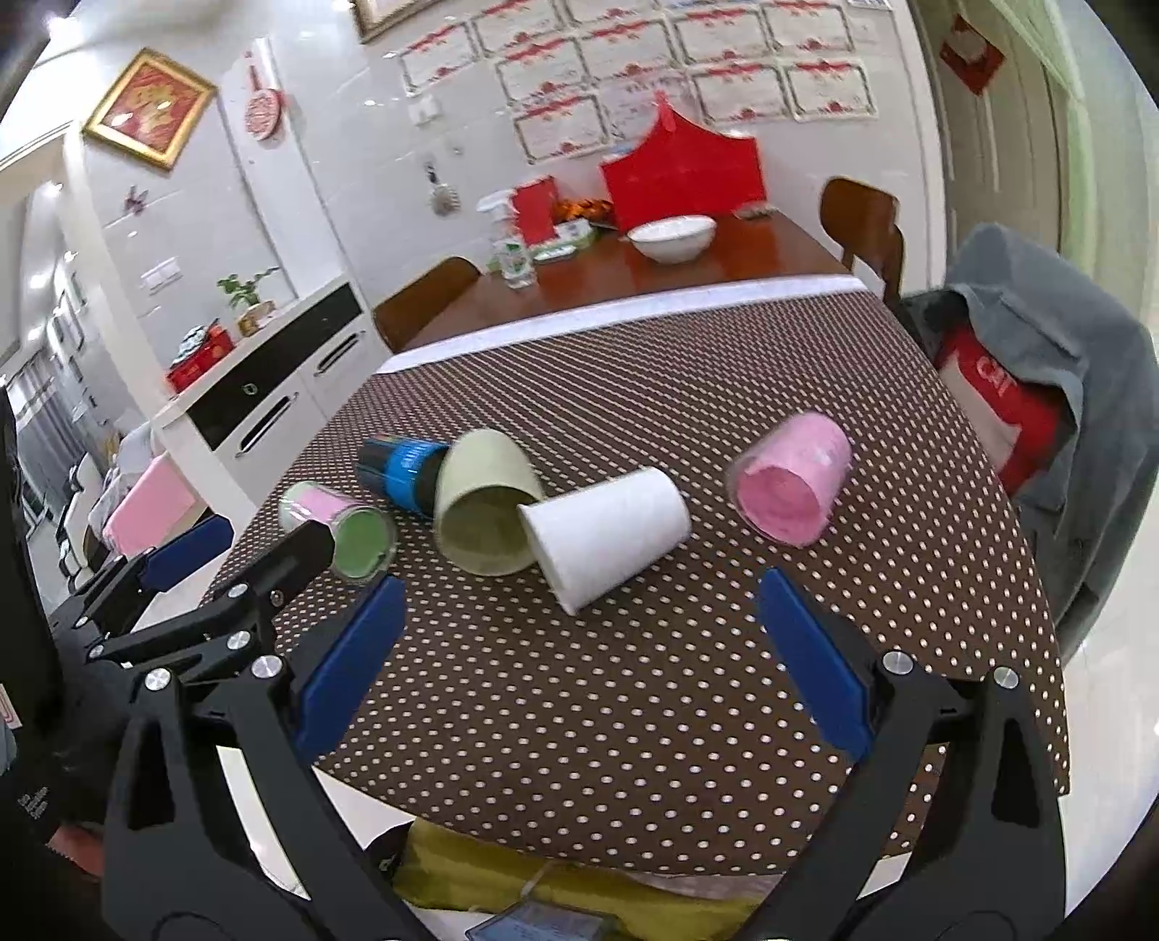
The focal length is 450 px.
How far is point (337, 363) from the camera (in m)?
1.46
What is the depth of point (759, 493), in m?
0.27
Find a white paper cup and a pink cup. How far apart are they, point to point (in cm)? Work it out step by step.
White paper cup: pixel (593, 537), depth ≈ 24.3 cm
Pink cup: pixel (787, 481), depth ≈ 24.9 cm
Offset in the image plane ≈ 12.1 cm
Depth offset = 24.9 - 24.3 = 0.6 cm
Distance = √(offset in the image plane² + depth offset²) = √(12.1² + 0.6²) = 12.1 cm
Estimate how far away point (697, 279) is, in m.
0.66
